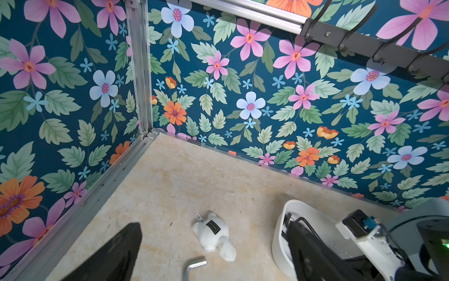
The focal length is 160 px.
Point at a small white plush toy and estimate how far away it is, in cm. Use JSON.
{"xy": [211, 229], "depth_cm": 34.0}
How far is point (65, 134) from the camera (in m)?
0.331
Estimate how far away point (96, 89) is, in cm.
37.3
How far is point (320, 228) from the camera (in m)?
0.416
